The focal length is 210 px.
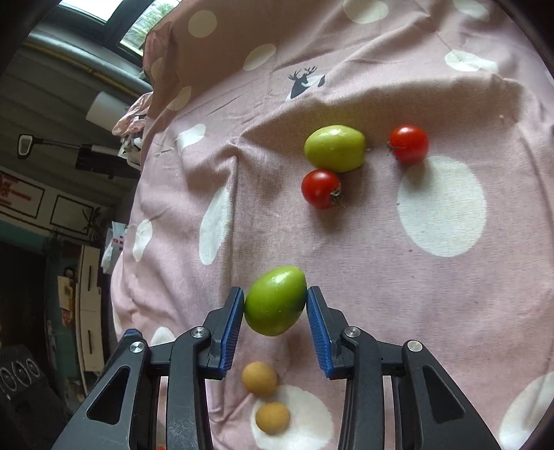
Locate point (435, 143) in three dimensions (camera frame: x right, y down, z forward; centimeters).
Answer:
(11.4, -6.8, 11.1)

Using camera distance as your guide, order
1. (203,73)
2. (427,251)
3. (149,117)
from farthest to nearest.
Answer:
(149,117) > (203,73) > (427,251)

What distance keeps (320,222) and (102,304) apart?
6.716 feet

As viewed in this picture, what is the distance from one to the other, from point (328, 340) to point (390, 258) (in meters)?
0.07

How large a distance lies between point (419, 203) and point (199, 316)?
185mm

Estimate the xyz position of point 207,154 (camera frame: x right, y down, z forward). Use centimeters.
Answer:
(-7.0, -8.5, 20.0)

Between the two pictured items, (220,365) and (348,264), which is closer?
(220,365)

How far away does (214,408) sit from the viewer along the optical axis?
12.1cm

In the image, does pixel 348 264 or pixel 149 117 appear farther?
pixel 149 117

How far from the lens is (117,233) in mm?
727

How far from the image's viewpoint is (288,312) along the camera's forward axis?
11.1 cm

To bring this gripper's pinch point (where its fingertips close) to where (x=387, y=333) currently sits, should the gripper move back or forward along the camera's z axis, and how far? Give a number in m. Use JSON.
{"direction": "back", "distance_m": 0.022}

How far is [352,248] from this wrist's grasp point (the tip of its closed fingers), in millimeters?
57

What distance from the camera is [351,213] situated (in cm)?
14.1

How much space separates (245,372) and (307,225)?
0.12 meters

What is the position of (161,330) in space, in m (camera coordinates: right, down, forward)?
(-0.144, 0.116, 0.222)

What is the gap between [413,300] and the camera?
0.342 feet

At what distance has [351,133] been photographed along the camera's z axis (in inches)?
4.79

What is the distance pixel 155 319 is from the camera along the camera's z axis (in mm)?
231

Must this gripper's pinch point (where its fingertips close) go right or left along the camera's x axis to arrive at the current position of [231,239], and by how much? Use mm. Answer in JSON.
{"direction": "left", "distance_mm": 35}

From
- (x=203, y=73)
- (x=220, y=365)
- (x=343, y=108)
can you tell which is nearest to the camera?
(x=220, y=365)

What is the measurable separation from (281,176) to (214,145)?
0.12 meters

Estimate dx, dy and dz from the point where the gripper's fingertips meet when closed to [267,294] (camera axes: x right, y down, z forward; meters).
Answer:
(-0.006, -0.006, -0.017)

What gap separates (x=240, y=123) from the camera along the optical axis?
0.755ft

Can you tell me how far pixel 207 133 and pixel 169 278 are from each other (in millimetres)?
200

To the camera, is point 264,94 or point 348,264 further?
point 264,94

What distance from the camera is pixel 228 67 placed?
0.971 feet
